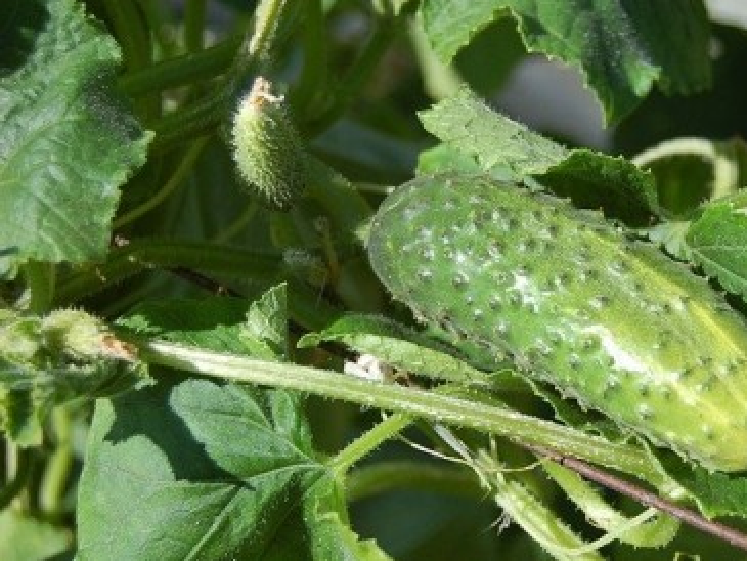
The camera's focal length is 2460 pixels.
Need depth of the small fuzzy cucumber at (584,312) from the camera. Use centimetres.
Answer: Its depth is about 52.9 centimetres.
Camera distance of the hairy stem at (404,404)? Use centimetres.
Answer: Estimated at 54.5 centimetres.
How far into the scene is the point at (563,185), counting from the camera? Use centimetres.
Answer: About 58.1 centimetres.
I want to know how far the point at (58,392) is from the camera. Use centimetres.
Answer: 51.7 centimetres or so.
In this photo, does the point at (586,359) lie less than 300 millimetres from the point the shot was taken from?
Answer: no
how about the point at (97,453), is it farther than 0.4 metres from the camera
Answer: yes
